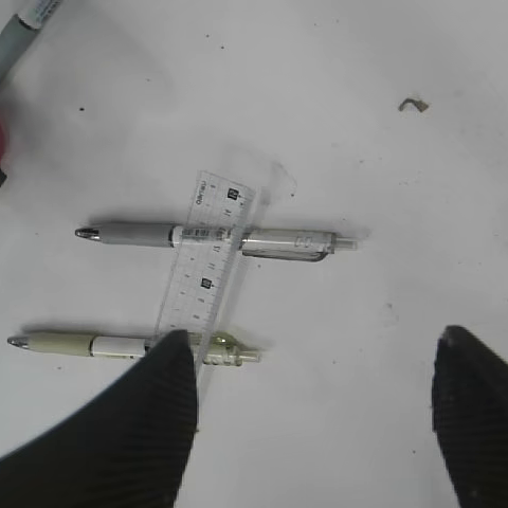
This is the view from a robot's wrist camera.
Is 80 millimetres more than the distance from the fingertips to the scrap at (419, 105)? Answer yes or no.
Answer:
no
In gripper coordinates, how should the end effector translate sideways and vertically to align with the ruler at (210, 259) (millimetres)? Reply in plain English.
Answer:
In the gripper's frame, pointing the fingers straight at the ruler at (210, 259) calls for a shift of 51 millimetres to the left and 52 millimetres down.
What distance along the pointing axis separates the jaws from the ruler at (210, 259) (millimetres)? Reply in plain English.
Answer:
The approach-axis offset between the TCP and the ruler at (210, 259) is 144 millimetres.
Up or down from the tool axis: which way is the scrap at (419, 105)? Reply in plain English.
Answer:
In the tool frame, pointing straight at the scrap at (419, 105) requires the gripper to move up.
